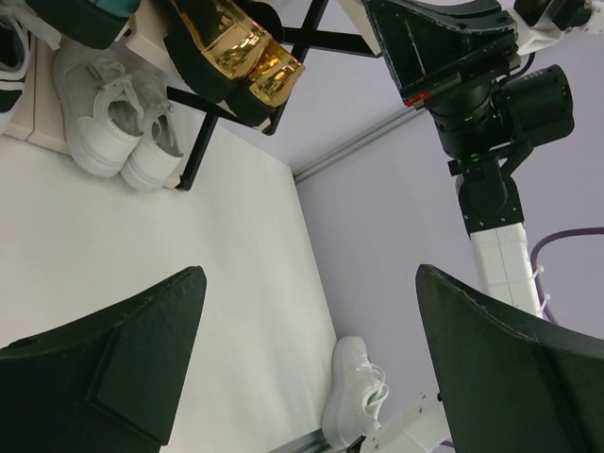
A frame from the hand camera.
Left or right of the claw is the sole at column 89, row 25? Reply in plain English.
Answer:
In this image, the sole at column 89, row 25 sits on the gripper's left.
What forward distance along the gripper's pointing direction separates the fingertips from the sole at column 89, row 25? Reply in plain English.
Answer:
Along the tool axis, the sole at column 89, row 25 sits beyond the tool tip by 22.8 cm.
